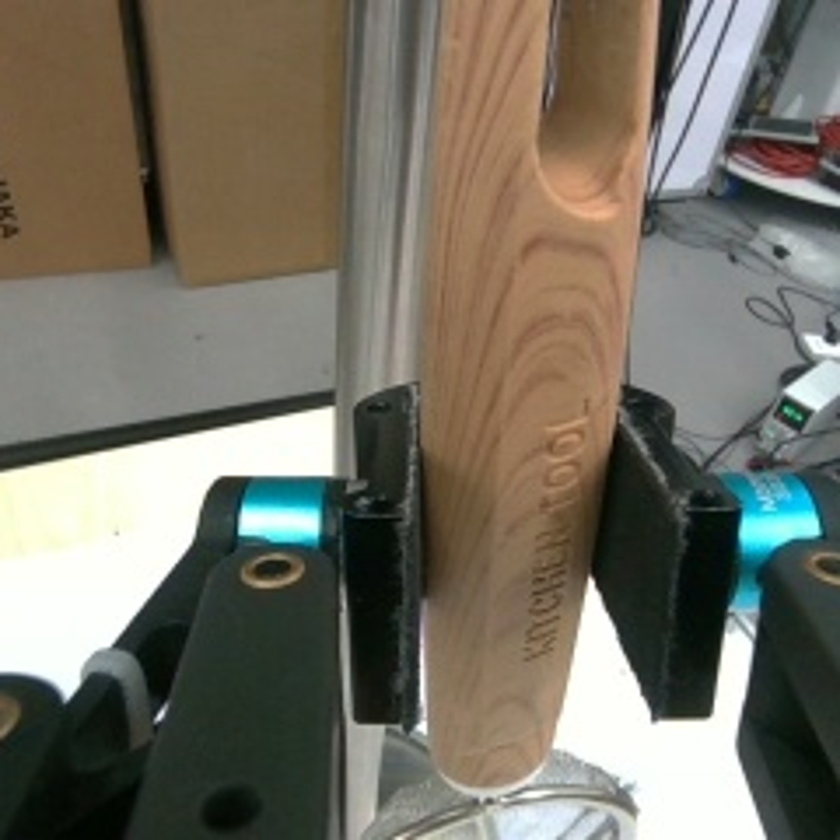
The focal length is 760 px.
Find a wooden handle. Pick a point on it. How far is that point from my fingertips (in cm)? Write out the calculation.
Where the fingertips would meet: at (487, 462), depth ~ 11.2 cm
Wooden handle: at (537, 169), depth ~ 7.5 cm
Ahead = object depth - fingertip depth = 7.5 - 11.2 = -3.7 cm
Right of the fingertips ~ 0.2 cm
Down from the fingertips ~ -3.1 cm
Distance = sqrt(ahead**2 + right**2 + down**2) = sqrt((-3.7)**2 + 0.2**2 + (-3.1)**2) = 4.8 cm
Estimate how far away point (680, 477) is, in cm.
8.1
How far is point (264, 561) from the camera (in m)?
0.07
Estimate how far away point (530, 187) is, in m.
0.08
